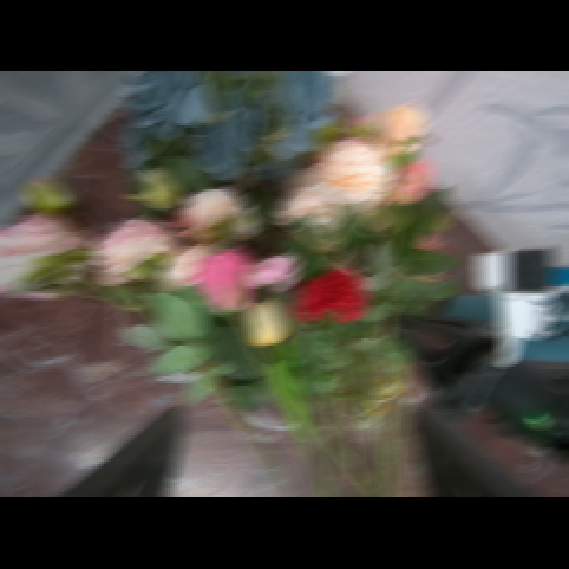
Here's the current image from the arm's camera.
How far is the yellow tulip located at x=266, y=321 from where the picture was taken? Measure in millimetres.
238 mm.
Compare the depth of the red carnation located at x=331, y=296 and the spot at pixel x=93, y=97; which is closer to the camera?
The red carnation located at x=331, y=296.
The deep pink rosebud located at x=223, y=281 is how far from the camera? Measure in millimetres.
225 mm.
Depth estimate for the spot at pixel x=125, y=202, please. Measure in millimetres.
278 mm.
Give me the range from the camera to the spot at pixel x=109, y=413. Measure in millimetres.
251 mm.
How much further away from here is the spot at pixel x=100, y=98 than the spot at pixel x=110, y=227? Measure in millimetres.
55 mm.
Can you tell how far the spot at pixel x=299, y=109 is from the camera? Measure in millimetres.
204 mm.
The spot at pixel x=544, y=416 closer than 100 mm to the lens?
No.
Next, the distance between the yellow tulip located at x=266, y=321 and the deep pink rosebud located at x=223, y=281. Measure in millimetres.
55 mm.
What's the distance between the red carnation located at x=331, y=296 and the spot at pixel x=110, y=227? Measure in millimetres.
248 mm.
